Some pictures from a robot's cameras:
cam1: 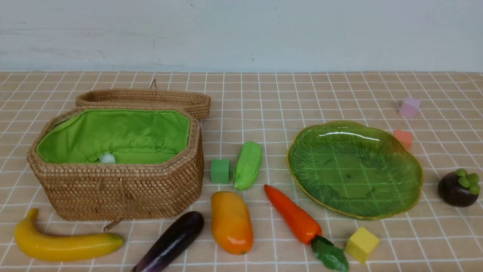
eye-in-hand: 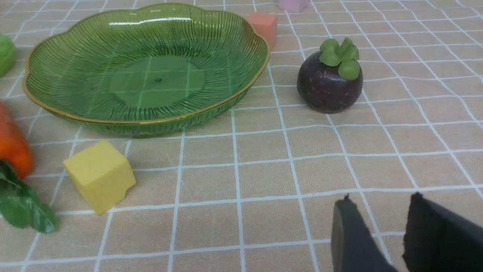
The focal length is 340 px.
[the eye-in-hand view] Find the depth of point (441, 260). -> 3.5 in.
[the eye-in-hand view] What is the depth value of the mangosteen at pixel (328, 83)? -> 12.5 in.
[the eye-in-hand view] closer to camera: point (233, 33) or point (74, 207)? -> Point (74, 207).
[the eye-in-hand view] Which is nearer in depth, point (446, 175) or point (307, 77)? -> Point (446, 175).
